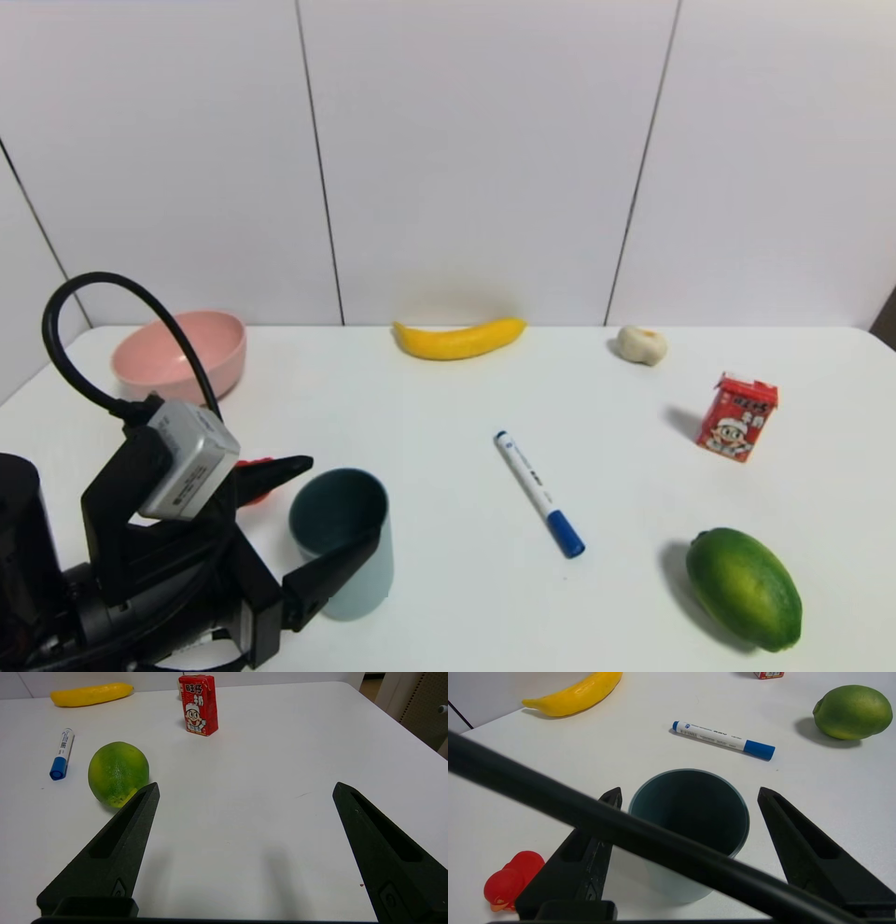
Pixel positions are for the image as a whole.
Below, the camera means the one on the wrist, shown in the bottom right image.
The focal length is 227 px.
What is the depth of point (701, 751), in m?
0.311
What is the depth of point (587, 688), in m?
0.356
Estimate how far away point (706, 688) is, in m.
0.401
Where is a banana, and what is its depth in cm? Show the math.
Position in the image: (578, 695)
Edge pixels: (571, 685), (581, 710)
Apparent span = √((581 - 571)² + (710 - 685)²) = 27 px
Physical span ≈ 4.0 cm
Distance = focal length · physical span / apparent span = 227 · 4.0 / 27 = 33.6 cm
